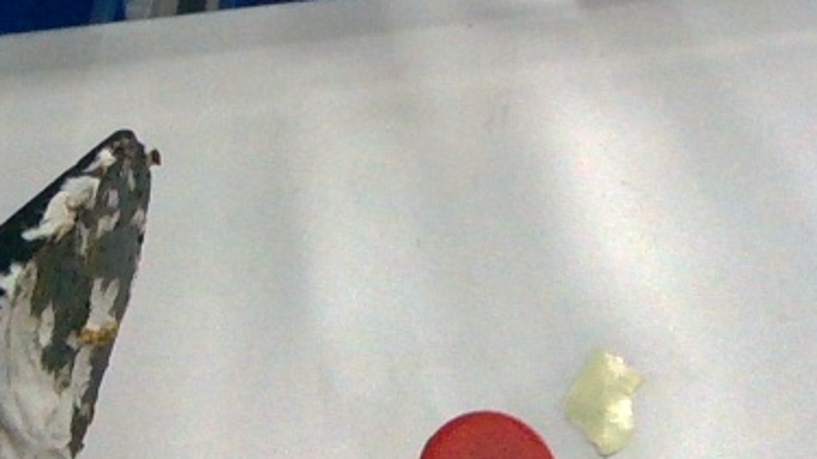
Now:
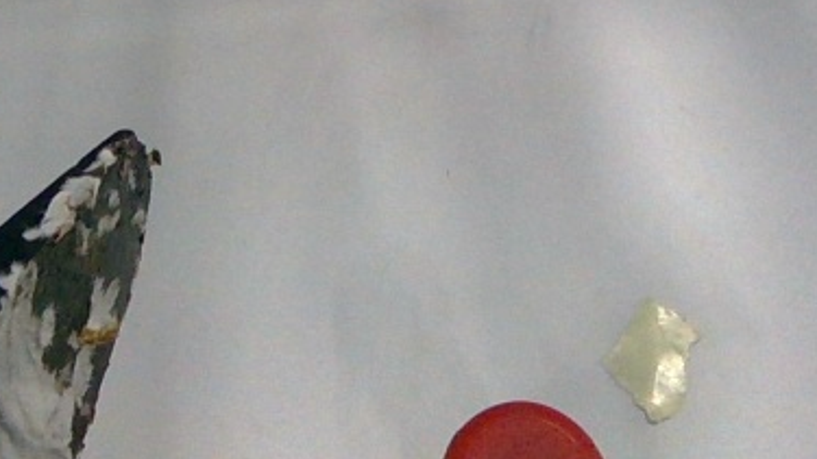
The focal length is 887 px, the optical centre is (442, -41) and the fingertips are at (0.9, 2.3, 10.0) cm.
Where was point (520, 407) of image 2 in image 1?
[480, 416]
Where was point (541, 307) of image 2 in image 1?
[501, 358]
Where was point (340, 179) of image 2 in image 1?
[317, 250]
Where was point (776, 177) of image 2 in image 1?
[711, 240]
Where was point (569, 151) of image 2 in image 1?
[525, 221]
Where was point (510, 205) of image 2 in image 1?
[473, 269]
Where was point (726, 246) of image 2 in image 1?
[666, 302]
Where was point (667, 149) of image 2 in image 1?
[613, 218]
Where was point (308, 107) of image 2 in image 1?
[286, 188]
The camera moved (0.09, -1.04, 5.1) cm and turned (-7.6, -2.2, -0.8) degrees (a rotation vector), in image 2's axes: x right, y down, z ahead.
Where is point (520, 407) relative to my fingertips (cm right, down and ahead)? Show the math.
In image 1: (480, 416)
Lens distortion: small
Corrected for the turn = (480, 416) rotated by (7.6, 2.2, 0.8) degrees = (506, 277)
Parallax in y = 277 - 407 = -130 px
Pixels from centre = 277 - (-41) = 318 px
Depth = (focal length × move down - pixels from centre × move ahead) / parallax = (887 × (-1.04) - 318 × 5.1) / (-130) = (-922.48 - 1621.8) / (-130) = -2544.28 / (-130) = 19.6 cm
Right of the camera ≈ 1.7 cm
Down from the camera ≈ 10.1 cm
From the fingertips = (right, down, depth) - fingertips = (1.7, 10.1, 19.6) - (0.9, 2.3, 10.0) = (0.8, 7.8, 9.6) cm
Is that point where the fingertips would close? no
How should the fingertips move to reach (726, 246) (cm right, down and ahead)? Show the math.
In image 1: (666, 302)
Lens distortion: small
Corrected for the turn = (666, 302) rotated by (7.6, 2.2, 0.8) degrees = (689, 179)
Parallax in y = 179 - 246 = -67 px
Pixels from centre = 179 - (-41) = 220 px
Depth = (focal length × move down - pixels from centre × move ahead) / parallax = (887 × (-1.04) - 220 × 5.1) / (-67) = (-922.48 - 1122) / (-67) = -2044.48 / (-67) = 30.5 cm
Right of the camera = (x - centre x) × depth / focal length = (726 - 442) × 30.5 / 887 = 9.8 cm
Down from the camera = (y - centre y) × depth / focal length = (246 - (-41)) × 30.5 / 887 = 9.9 cm
From the fingertips = (right, down, depth) - fingertips = (9.8, 9.9, 30.5) - (0.9, 2.3, 10.0) = (8.9, 7.6, 20.5) cm
Is that point where the fingertips would close? no
